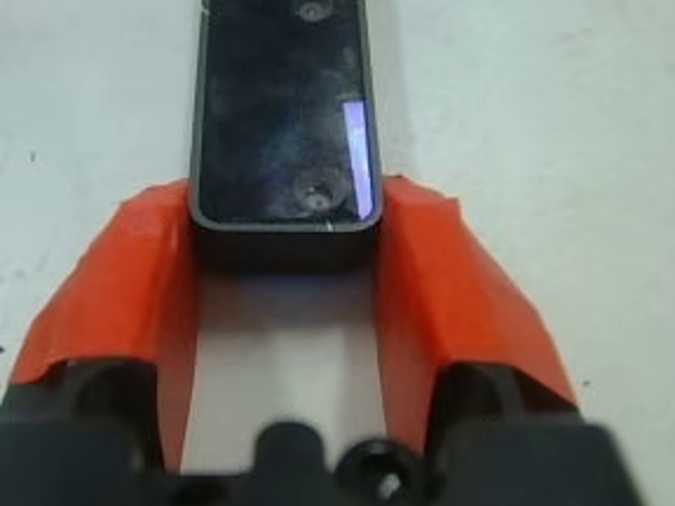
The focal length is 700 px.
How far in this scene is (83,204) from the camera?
4.51 inches

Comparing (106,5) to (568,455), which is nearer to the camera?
(568,455)

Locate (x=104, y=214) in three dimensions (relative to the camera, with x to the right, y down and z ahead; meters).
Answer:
(-0.039, -0.006, 0.114)

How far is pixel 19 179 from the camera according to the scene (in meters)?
0.116

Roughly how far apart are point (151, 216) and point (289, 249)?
2.1 centimetres

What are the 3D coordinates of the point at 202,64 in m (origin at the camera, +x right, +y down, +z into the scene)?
(-0.022, -0.031, 0.114)

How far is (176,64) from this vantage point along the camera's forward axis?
13.1cm

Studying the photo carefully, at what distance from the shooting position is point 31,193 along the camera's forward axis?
115 millimetres

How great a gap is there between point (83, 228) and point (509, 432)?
78 mm

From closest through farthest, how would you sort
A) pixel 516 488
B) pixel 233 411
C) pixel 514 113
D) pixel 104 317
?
pixel 516 488 < pixel 104 317 < pixel 233 411 < pixel 514 113

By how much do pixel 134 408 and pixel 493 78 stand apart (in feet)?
0.307

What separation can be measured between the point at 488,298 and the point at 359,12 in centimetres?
6.1

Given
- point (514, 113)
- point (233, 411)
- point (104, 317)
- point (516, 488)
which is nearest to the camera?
point (516, 488)

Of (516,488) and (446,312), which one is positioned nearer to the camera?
(516,488)

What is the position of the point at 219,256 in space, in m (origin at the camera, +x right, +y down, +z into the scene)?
(-0.018, 0.001, 0.105)

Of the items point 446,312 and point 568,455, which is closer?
point 568,455

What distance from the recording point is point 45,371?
7.1 cm

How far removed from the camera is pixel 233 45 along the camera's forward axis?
116 mm

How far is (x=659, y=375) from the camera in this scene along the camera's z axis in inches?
4.21

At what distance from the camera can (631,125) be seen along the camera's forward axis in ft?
0.428

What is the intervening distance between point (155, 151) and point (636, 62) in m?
0.092

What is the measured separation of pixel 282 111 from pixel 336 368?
0.041 m

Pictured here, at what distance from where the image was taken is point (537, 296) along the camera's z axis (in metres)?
0.112
